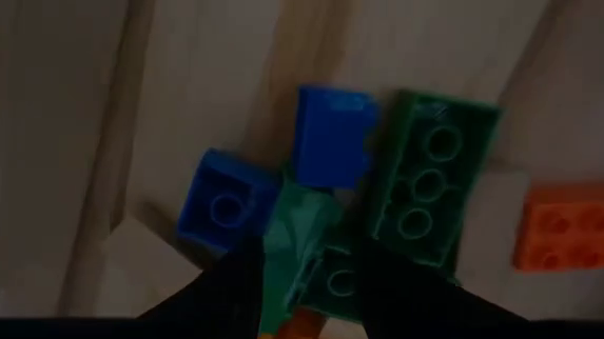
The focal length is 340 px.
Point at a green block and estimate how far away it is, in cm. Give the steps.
Position in the image: (439, 137)
Opposite edges: (378, 157), (470, 189)
Size in pixels = √((470 - 378)² + (189 - 157)²) = 97 px
Actual size ≈ 3.5 cm
Distance from the camera = focal length · actual size / size in pixels = 340 · 3.5 / 97 = 12.3 cm
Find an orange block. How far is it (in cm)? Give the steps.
Position in the image: (567, 231)
Opposite edges: (564, 185), (564, 270)
Size in pixels = 270 - 185 = 85 px
Actual size ≈ 3.6 cm
Distance from the camera = focal length · actual size / size in pixels = 340 · 3.6 / 85 = 14.4 cm
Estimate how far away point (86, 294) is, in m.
0.170
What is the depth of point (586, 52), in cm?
13.3
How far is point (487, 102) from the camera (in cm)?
14.0
